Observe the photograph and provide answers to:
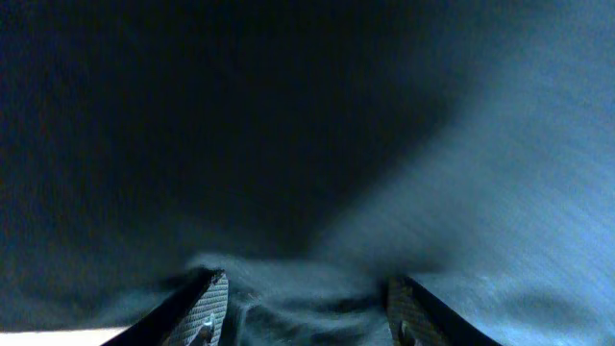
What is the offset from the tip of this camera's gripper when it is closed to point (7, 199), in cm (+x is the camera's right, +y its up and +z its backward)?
(-8.0, 2.7, 1.2)

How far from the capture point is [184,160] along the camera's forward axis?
8.3cm

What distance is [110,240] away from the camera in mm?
90

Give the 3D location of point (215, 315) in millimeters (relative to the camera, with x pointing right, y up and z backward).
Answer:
(-26, -40, -87)

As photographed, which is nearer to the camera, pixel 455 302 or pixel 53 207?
pixel 53 207

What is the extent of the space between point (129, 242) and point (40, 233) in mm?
24

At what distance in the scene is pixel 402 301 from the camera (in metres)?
0.08

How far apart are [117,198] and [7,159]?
2.7 centimetres

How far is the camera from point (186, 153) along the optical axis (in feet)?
0.27

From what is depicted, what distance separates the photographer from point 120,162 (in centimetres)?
8.2

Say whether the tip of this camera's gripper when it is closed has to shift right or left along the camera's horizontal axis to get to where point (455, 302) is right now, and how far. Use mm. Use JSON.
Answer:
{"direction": "right", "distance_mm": 51}

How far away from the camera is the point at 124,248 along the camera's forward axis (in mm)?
91

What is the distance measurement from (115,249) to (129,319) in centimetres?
2.6

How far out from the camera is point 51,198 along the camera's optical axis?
8.4 cm

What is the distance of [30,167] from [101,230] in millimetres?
24

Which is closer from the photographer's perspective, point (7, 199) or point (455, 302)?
point (7, 199)

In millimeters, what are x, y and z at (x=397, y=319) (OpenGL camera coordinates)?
(25, -41, -87)

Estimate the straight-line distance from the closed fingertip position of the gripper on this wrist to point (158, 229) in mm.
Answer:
46

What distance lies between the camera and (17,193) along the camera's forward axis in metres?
0.08

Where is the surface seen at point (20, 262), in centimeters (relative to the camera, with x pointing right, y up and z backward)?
(-8.5, -2.6, -9.1)

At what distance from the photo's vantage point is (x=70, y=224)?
8.8 centimetres

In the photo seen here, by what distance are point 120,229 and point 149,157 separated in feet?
0.08
